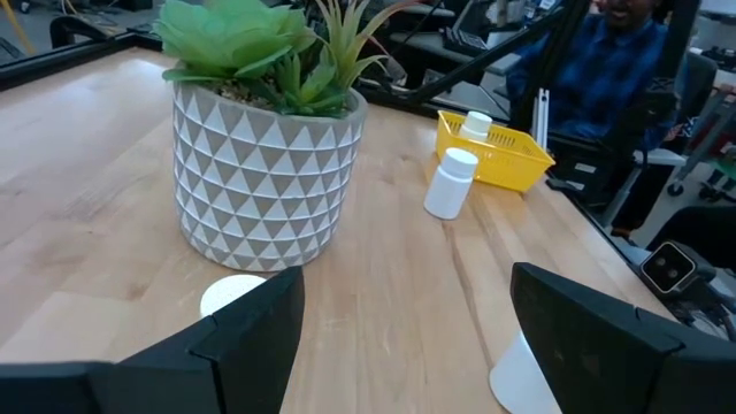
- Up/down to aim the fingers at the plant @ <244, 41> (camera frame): up
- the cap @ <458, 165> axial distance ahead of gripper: 11.0 inches
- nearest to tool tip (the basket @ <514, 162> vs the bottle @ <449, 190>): the bottle
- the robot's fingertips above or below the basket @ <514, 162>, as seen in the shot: below
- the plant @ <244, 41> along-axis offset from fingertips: 5.2 inches
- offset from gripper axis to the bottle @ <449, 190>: right: 2.8 inches, down: 2.3 inches
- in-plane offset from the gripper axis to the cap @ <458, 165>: right: 3.1 inches, down: 1.2 inches
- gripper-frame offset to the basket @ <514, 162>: right: 7.0 inches, down: 2.1 inches, forward: 15.3 inches
